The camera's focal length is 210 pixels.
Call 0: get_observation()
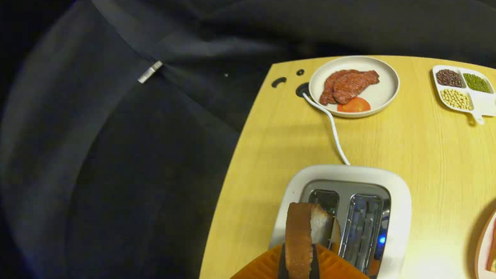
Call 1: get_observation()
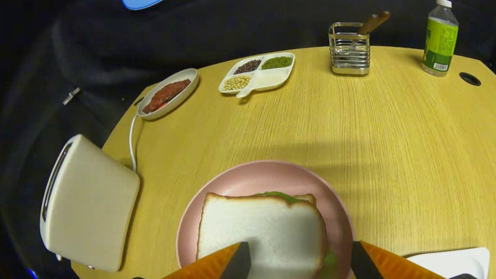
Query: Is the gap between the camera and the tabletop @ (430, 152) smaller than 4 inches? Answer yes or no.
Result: No
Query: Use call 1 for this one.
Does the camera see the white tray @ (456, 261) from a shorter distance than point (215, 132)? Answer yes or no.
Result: Yes
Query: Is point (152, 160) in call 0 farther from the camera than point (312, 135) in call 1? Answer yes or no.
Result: Yes
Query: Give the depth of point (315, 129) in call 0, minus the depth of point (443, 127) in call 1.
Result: 9.2 inches
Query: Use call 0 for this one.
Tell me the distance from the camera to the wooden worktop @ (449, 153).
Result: 9.3 inches
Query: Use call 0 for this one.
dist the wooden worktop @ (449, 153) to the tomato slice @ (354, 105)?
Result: 9.0 inches
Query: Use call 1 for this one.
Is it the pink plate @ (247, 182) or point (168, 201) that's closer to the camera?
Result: The pink plate @ (247, 182)
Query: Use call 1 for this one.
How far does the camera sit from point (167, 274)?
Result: 8.5 inches
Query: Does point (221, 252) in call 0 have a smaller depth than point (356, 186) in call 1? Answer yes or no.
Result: No
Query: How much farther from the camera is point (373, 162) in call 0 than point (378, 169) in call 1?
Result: 4.5 inches
